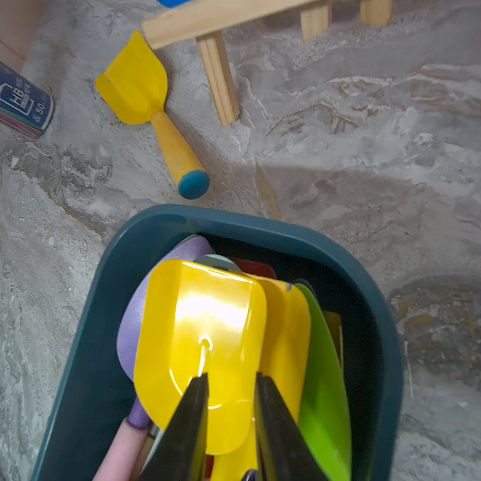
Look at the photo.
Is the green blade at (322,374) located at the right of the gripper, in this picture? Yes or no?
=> yes
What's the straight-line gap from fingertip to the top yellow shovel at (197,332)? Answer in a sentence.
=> Right now, the top yellow shovel at (197,332) is 4.3 cm from the gripper tips.
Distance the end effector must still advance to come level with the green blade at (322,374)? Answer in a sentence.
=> The along-axis distance from the fingertips to the green blade at (322,374) works out to 1.6 cm.
